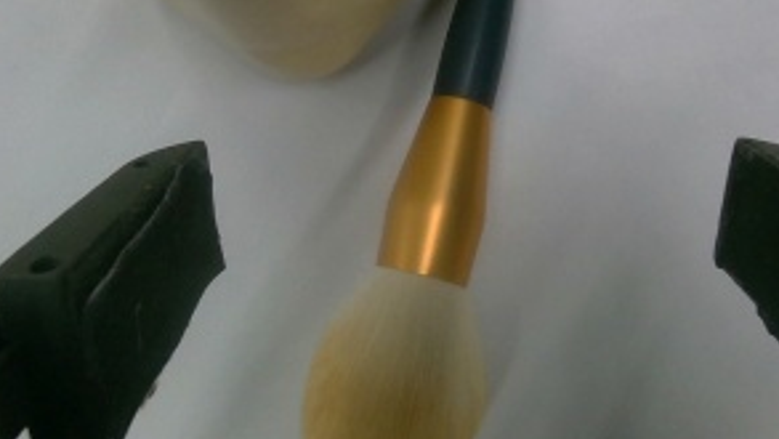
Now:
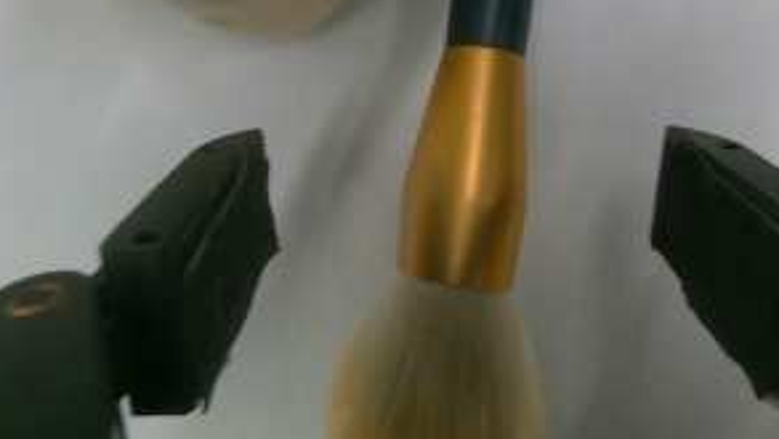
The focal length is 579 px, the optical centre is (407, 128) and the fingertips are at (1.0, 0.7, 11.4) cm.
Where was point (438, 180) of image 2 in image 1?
[415, 194]
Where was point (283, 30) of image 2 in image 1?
[307, 72]
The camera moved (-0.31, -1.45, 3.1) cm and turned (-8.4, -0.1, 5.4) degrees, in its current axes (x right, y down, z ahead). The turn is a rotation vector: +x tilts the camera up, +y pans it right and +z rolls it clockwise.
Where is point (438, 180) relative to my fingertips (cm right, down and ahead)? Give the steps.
In image 1: (415, 194)
Lens distortion: small
Without the rotation = (415, 194) rotated by (8.4, 0.1, -5.4) degrees = (418, 108)
Parallax in y = 108 - 180 = -72 px
Pixels from centre = 108 - 128 = -20 px
Depth = (focal length · move down - pixels from centre · move ahead) / parallax = (579 · (-1.45) - (-20) · 3.1) / (-72) = (-839.55 - (-62)) / (-72) = -777.55 / (-72) = 10.8 cm
Right of the camera = (x - centre x) · depth / focal length = (438 - 407) · 10.8 / 579 = 0.6 cm
Down from the camera = (y - centre y) · depth / focal length = (180 - 128) · 10.8 / 579 = 1.0 cm
Offset = (right, down, depth) - fingertips = (0.6, 1.0, 10.8) - (1.0, 0.7, 11.4) = (-0.4, 0.3, -0.6) cm
If I closed now, would that point be between the fingertips? yes
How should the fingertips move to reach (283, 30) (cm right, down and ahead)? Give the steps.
In image 1: (307, 72)
Lens distortion: small
Without the rotation = (307, 72) rotated by (8.4, 0.1, -5.4) degrees = (297, -5)
Parallax in y = -5 - 30 = -35 px
Pixels from centre = -5 - 128 = -133 px
Depth = (focal length · move down - pixels from centre · move ahead) / parallax = (579 · (-1.45) - (-133) · 3.1) / (-35) = (-839.55 - (-412.3)) / (-35) = -427.25 / (-35) = 12.2 cm
Right of the camera = (x - centre x) · depth / focal length = (283 - 407) · 12.2 / 579 = -2.6 cm
Down from the camera = (y - centre y) · depth / focal length = (30 - 128) · 12.2 / 579 = -2.1 cm
Offset = (right, down, depth) - fingertips = (-2.6, -2.1, 12.2) - (1.0, 0.7, 11.4) = (-3.6, -2.8, 0.8) cm
If I closed now, would that point be between the fingertips? no
